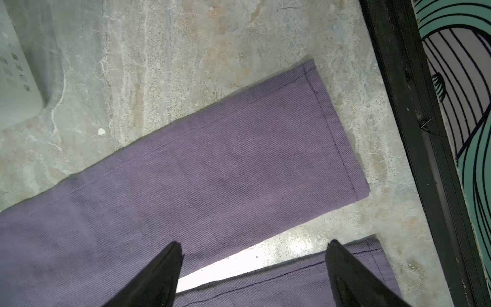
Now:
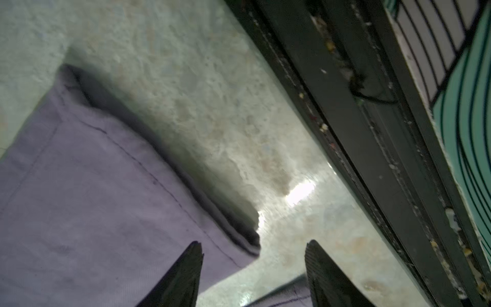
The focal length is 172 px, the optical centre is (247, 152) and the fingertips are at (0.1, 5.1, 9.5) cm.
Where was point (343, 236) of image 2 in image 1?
[403, 212]
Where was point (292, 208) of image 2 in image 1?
[377, 179]
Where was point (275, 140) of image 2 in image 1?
[381, 132]
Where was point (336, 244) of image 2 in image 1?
[397, 217]
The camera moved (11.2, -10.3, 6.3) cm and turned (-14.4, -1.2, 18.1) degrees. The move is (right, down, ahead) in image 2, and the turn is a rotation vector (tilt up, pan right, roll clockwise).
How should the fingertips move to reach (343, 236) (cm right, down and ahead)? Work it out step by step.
In image 1: (403, 212)
Lens distortion: small
Corrected for the turn = (403, 212) rotated by (14.4, 1.2, -18.1) degrees = (411, 117)
Parallax in y = 117 - 236 = -119 px
Pixels from centre = 117 - 152 = -35 px
Depth = (focal length × move down - pixels from centre × move ahead) / parallax = (172 × (-10.3) - (-35) × 6.3) / (-119) = (-1771.6 - (-220.5)) / (-119) = -1551.1 / (-119) = 13.0 cm
Right of the camera ≈ 7.2 cm
Down from the camera ≈ 6.0 cm
Offset = (right, down, depth) - fingertips = (7.2, 6.0, 13.0) - (0.1, 5.1, 9.5) = (7.1, 0.9, 3.5) cm
Between the fingers? no
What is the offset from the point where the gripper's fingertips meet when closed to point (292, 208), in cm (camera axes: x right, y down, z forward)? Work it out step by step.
In image 1: (377, 179)
Lens distortion: small
Corrected for the turn = (377, 179) rotated by (14.4, 1.2, -18.1) degrees = (381, 92)
Parallax in y = 92 - 208 = -116 px
Pixels from centre = 92 - 152 = -60 px
Depth = (focal length × move down - pixels from centre × move ahead) / parallax = (172 × (-10.3) - (-60) × 6.3) / (-116) = (-1771.6 - (-378)) / (-116) = -1393.6 / (-116) = 12.0 cm
Right of the camera ≈ 3.1 cm
Down from the camera ≈ 3.7 cm
Offset = (right, down, depth) - fingertips = (3.1, 3.7, 12.0) - (0.1, 5.1, 9.5) = (3.0, -1.4, 2.5) cm
Between the fingers? no
